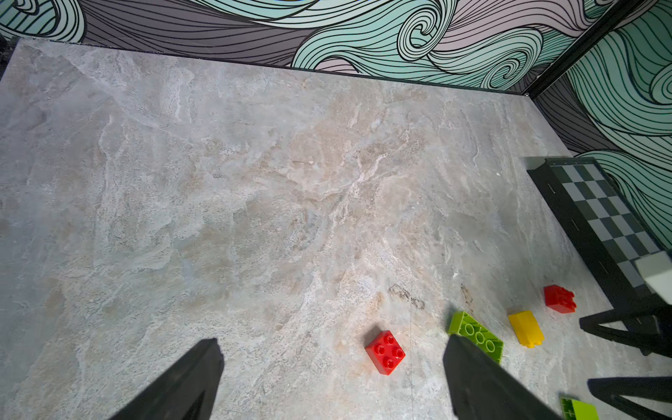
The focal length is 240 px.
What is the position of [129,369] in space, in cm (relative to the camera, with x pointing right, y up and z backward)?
(-19.4, -13.9, -22.5)

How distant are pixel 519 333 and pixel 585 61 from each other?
29.55 inches

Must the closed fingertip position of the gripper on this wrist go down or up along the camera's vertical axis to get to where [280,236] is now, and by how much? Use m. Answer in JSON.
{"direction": "up", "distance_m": 0.022}

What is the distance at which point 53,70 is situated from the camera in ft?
1.109

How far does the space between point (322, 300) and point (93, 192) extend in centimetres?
30.2

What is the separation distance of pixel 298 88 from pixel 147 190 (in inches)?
11.98

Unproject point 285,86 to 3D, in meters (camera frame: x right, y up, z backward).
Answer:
(-0.088, 0.225, -0.446)

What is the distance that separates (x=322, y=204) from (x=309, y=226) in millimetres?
40

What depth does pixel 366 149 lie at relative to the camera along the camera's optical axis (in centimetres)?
43.3

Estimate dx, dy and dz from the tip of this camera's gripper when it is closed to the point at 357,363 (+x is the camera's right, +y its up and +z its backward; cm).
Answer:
(3.0, -11.4, -18.2)

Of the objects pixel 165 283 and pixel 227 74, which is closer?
pixel 165 283

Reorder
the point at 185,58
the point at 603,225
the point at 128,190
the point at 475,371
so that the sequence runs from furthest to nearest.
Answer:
the point at 603,225 → the point at 185,58 → the point at 128,190 → the point at 475,371

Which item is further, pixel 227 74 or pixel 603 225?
pixel 603 225

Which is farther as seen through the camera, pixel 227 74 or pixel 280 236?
pixel 227 74

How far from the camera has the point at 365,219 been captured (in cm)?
36.5

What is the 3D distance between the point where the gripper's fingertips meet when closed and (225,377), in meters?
0.211

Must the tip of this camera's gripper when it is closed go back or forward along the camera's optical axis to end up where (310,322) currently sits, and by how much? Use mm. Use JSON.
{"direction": "forward", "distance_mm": 188}

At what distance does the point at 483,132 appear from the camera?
563 millimetres

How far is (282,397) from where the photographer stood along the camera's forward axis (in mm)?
246

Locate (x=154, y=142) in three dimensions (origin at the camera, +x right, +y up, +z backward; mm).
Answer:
(-249, 94, -330)

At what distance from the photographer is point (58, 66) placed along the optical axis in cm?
34.3

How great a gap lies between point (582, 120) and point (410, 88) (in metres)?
0.524

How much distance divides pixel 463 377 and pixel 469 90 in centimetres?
72.6

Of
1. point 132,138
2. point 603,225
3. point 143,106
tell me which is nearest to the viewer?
point 132,138

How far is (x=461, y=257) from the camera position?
0.381 meters

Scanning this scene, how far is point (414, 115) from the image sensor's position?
0.515 meters

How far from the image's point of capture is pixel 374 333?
0.297 metres
